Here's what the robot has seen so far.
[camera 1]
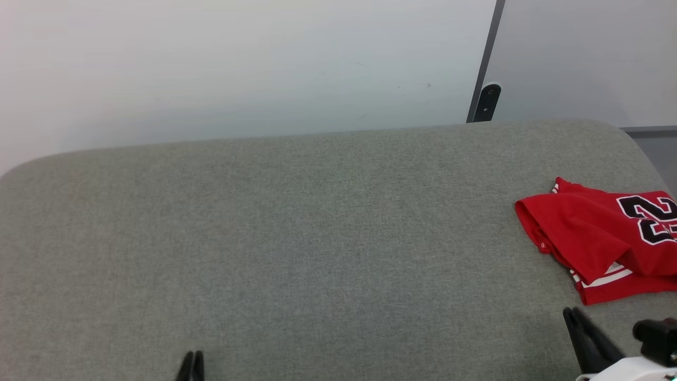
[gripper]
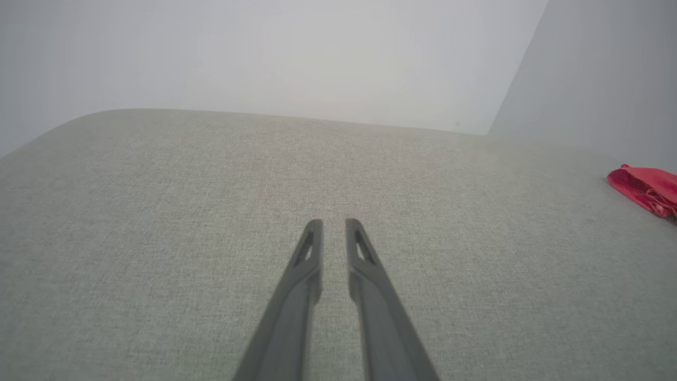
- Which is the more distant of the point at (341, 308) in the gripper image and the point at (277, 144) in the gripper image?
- The point at (277, 144) in the gripper image
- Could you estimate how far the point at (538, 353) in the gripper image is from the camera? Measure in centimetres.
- About 17.2 cm
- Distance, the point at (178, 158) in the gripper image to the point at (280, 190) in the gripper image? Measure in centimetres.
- About 13.9 cm
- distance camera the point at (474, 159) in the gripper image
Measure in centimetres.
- About 36.8 cm
